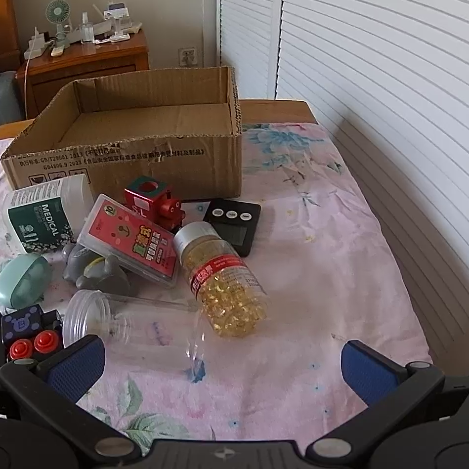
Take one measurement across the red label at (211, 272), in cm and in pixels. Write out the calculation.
Physical span ≈ 4.1 cm
Opposite edges: (190, 286), (238, 256)
Apparent span = √((238 - 190)² + (286 - 256)²) = 57 px
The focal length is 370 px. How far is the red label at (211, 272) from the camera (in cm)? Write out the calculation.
Distance from the camera = focal length × physical span / apparent span = 370 × 4.1 / 57 = 26.6 cm
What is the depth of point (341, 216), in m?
0.360
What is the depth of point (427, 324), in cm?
49.2
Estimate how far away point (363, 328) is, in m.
0.271
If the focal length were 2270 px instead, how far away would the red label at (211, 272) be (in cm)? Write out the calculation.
Distance from the camera = focal length × physical span / apparent span = 2270 × 4.1 / 57 = 163.3 cm
